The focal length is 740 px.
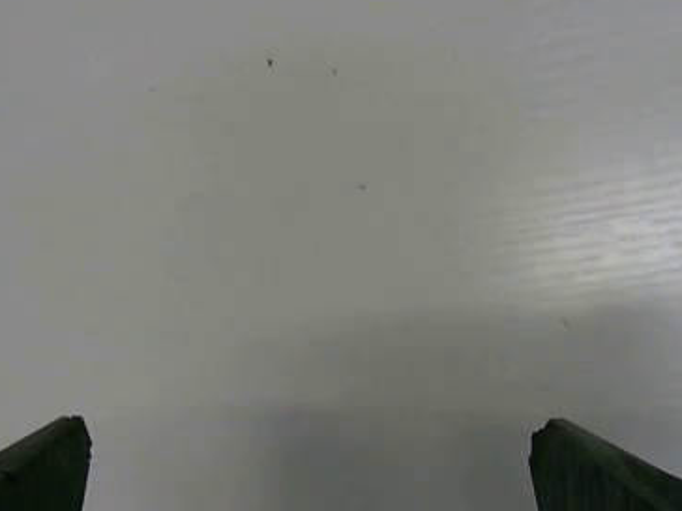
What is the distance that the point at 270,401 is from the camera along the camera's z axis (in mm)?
247

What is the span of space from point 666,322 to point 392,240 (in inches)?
3.31

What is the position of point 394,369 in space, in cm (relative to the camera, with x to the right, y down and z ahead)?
(1.7, 3.7, 23.4)

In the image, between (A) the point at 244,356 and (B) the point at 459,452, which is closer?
(B) the point at 459,452

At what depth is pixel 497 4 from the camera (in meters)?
0.231

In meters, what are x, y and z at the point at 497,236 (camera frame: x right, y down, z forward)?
(0.047, -0.005, 0.227)

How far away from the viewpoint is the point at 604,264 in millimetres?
216

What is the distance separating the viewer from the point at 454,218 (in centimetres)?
23.1

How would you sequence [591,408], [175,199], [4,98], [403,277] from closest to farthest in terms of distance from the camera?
[591,408] < [403,277] < [175,199] < [4,98]

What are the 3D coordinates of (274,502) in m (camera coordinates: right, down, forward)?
(-0.023, 0.084, 0.244)

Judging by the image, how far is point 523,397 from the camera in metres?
0.220

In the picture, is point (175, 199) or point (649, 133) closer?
point (649, 133)

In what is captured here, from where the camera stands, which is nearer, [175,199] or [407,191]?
[407,191]

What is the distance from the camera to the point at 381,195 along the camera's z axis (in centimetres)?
24.0

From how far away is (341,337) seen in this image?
0.241m

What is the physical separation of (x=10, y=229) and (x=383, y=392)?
0.163 metres

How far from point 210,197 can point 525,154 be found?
0.107 m

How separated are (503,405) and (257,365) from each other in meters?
0.083

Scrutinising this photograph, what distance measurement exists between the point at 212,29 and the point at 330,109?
5.4cm

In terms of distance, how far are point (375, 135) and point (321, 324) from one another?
64 mm

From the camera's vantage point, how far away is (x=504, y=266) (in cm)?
22.5

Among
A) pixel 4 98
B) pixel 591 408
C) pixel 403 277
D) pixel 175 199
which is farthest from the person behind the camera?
pixel 4 98

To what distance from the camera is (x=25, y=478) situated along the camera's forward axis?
4.40 inches
